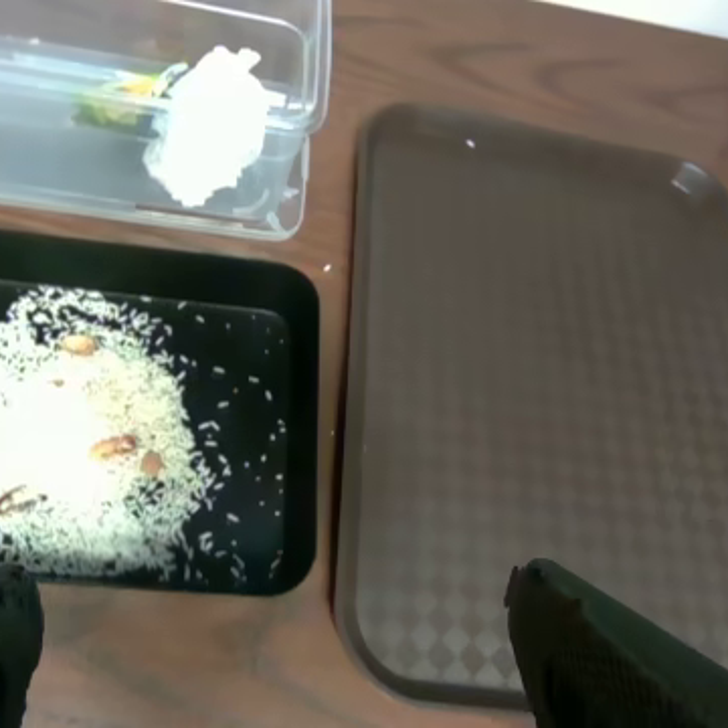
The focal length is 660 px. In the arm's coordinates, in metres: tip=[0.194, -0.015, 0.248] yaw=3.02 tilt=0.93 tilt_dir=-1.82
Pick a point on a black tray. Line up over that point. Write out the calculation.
Black tray: at (286, 344)
Spot straight below the gripper: (177, 661)
Error right in the picture ≈ 0.055 m
Error up in the picture ≈ 0.179 m
Picture right, in the arm's axes = (cos(yaw), sin(yaw)) = (cos(3.02), sin(3.02)) = (-0.993, 0.121)
Picture up, in the arm's axes = (-sin(yaw), cos(yaw)) = (-0.121, -0.993)
Move = error right × picture right + error up × picture up = 0.055 × (-0.993, 0.121) + 0.179 × (-0.121, -0.993) = (-0.076, -0.171) m
New position = tip + move = (0.194, -0.015) + (-0.076, -0.171) = (0.118, -0.186) m
Length of the move = √((-0.076)² + (-0.171)²) = 0.187 m
Lined up already (within 0.02 m)? 0.187 ≥ 0.02, so no
